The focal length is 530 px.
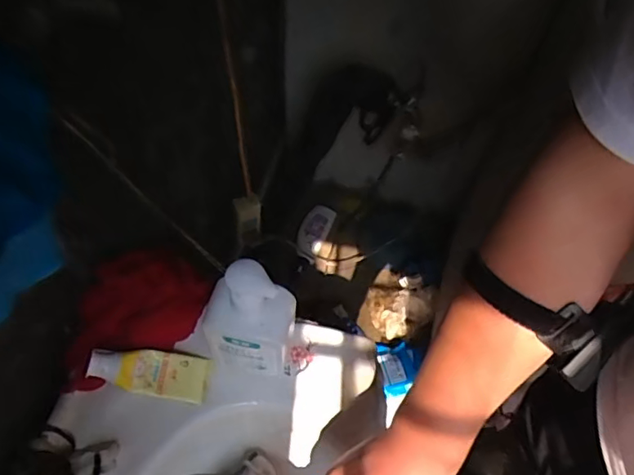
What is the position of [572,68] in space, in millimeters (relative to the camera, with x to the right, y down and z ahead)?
(531, -351, 1100)

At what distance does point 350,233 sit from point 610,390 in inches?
41.26

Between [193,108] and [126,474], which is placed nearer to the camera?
[126,474]

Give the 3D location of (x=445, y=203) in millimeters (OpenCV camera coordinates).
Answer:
(344, -91, 1413)

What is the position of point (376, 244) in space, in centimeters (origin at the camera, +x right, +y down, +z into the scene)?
(16.3, 1.9, 145.8)

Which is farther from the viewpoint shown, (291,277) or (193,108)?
(291,277)

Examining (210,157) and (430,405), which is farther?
(210,157)

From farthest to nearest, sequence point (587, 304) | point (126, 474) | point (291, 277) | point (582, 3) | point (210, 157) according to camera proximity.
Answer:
point (291, 277) > point (582, 3) > point (210, 157) > point (126, 474) > point (587, 304)

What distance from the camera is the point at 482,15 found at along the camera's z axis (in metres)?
1.034

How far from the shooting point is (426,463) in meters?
0.410

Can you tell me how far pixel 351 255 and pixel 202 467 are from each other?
917 mm

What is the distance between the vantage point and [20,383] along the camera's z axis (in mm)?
487

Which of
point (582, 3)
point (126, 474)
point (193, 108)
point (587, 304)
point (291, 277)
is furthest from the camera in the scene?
point (291, 277)

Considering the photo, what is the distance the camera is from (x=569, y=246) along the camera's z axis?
13.59 inches

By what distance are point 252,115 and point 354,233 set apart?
51.0 centimetres

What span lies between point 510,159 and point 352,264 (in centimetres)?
48.5

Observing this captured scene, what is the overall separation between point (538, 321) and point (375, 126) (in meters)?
0.626

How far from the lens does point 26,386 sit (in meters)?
0.491

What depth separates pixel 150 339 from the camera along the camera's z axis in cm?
57.6

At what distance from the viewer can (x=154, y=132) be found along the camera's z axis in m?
0.675

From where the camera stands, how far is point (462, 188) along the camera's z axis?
4.557 ft

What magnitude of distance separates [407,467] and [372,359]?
0.192 meters

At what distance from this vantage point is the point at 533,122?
124.0 centimetres
